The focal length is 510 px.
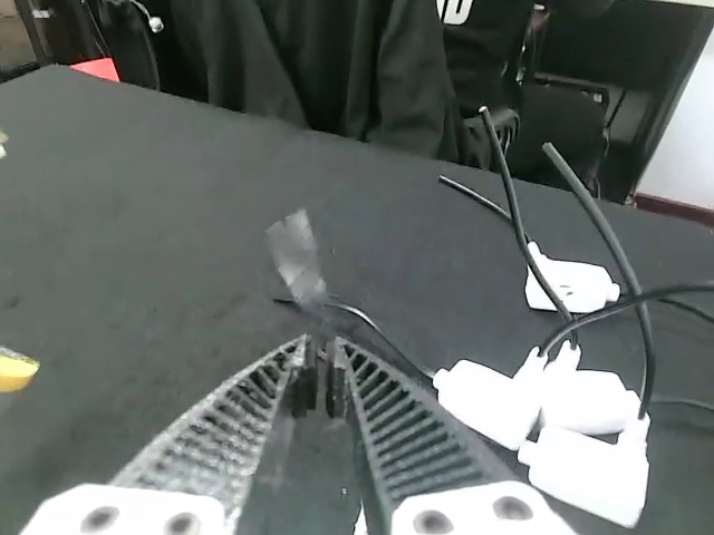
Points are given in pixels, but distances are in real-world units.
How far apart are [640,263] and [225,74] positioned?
0.498 meters

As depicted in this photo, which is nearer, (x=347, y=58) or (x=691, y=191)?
(x=347, y=58)

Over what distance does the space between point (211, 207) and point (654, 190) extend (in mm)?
1428

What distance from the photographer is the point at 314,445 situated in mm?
269

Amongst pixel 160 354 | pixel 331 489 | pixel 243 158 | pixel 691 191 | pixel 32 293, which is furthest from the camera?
pixel 691 191

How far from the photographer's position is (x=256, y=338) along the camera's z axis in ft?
1.031

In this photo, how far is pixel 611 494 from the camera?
0.766 ft

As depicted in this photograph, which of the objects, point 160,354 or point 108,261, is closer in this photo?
point 160,354

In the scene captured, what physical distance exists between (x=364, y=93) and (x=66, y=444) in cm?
46.1

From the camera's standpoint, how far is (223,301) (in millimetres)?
339

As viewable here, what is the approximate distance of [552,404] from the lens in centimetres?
26.9

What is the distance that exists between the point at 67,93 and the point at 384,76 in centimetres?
37.5

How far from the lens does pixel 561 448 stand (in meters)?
0.244

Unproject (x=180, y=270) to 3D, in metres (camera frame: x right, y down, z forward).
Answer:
(-0.122, 0.007, 0.364)

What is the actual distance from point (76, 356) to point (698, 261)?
419 mm

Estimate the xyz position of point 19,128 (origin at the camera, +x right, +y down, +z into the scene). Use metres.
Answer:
(-0.349, -0.139, 0.536)

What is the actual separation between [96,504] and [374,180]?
0.407 metres

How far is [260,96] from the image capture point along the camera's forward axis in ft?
2.061

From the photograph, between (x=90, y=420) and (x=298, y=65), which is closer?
(x=90, y=420)

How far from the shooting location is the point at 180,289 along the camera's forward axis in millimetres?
348

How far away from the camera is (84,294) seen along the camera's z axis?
0.344 m

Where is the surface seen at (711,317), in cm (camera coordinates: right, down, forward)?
(23.0, 3.6, 32.3)

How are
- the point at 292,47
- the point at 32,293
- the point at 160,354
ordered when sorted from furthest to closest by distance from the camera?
1. the point at 292,47
2. the point at 32,293
3. the point at 160,354
